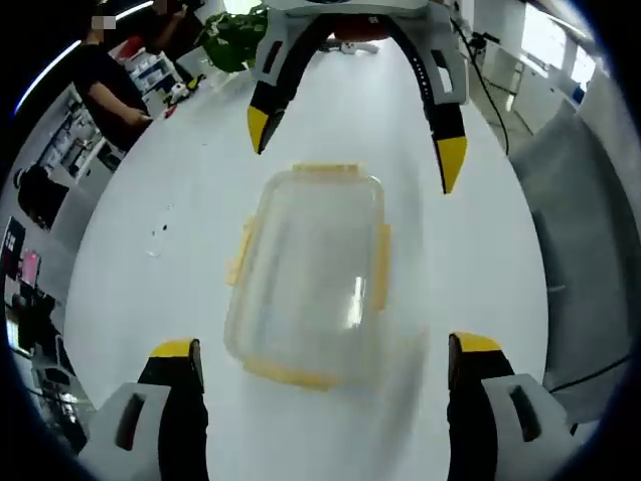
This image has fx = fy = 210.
Looking at this photo, would you say the spot at pixel (260, 110) is nearer to the camera than the spot at pixel (314, 101)? Yes
does the spot at pixel (399, 168) sit closer to the lens than the spot at pixel (483, 276) does No
Any idea how far the spot at pixel (314, 101) is from the spot at pixel (184, 130)? A rough figure will do. Tell me briefly. Roughly 15 inches.
What's the distance to the spot at pixel (313, 97) from the camera position? A rough figure will do. Tell me briefly. It's roughly 16 inches from the lens.
